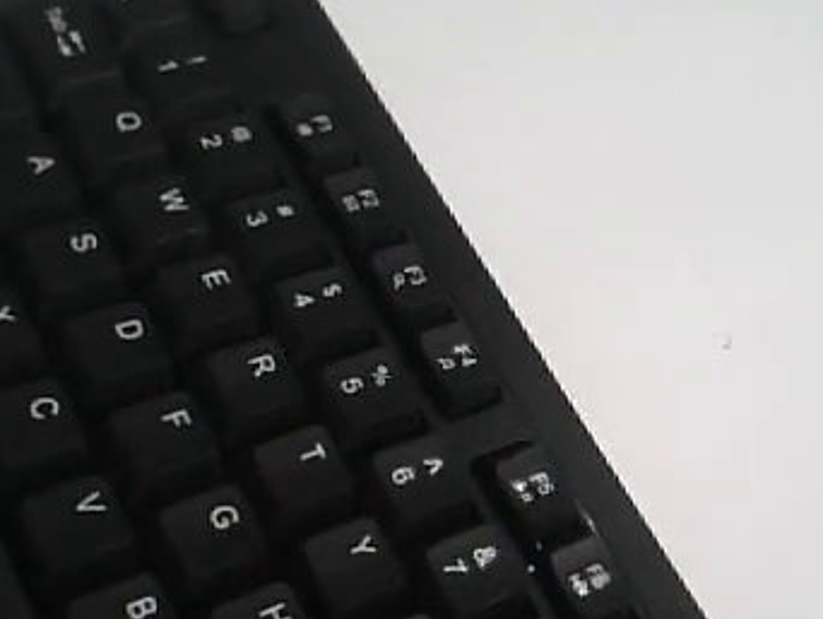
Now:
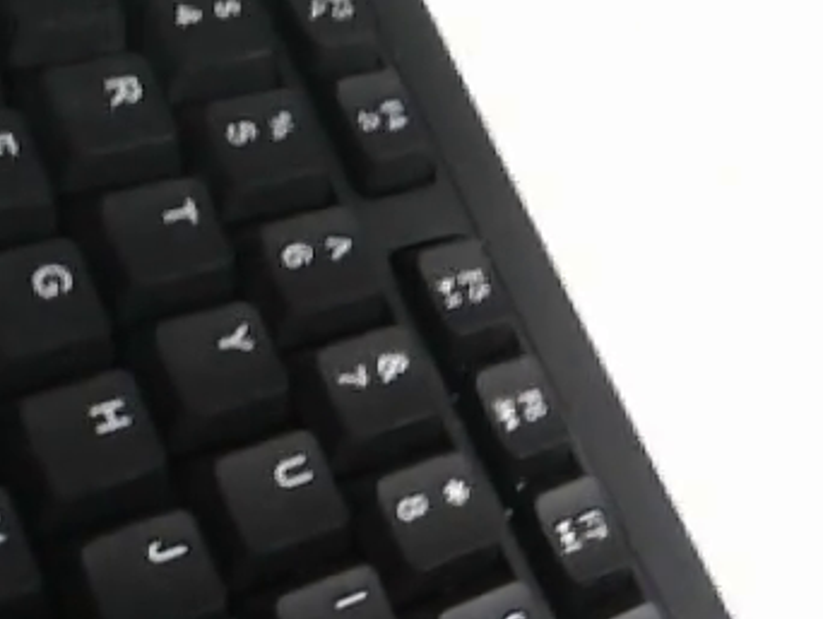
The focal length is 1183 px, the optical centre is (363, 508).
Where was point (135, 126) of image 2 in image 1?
[273, 387]
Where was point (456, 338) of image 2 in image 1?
[533, 526]
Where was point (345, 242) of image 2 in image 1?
[439, 458]
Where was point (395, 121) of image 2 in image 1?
[469, 356]
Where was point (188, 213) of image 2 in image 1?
[318, 450]
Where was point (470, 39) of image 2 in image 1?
[517, 262]
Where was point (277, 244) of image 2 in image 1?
[388, 466]
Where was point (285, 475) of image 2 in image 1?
out of view
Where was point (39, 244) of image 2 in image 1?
[211, 488]
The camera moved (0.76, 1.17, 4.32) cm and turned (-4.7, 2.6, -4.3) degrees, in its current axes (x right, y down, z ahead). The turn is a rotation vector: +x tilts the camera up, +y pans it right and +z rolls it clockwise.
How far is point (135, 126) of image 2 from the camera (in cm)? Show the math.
Match in image 1: (273, 387)
Lens distortion: small
With the camera's turn undone = (273, 387) rotated by (4.7, -2.6, 4.3) degrees = (231, 279)
Disparity in y = 279 - 126 = 153 px
Pixels from centre = 279 - 508 = -229 px
Depth = (focal length · move down - pixels from centre · move ahead) / disparity = (1183 · 1.17 - (-229) · 4.32) / 153 = (1384.11 - (-989.28)) / 153 = 2373.39 / 153 = 15.5 cm
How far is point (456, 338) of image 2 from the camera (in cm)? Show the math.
Match in image 1: (533, 526)
Lens distortion: small
With the camera's turn undone = (533, 526) rotated by (4.7, -2.6, 4.3) degrees = (481, 440)
Disparity in y = 440 - 338 = 102 px
Pixels from centre = 440 - 508 = -68 px
Depth = (focal length · move down - pixels from centre · move ahead) / disparity = (1183 · 1.17 - (-68) · 4.32) / 102 = (1384.11 - (-293.76)) / 102 = 1677.87 / 102 = 16.4 cm
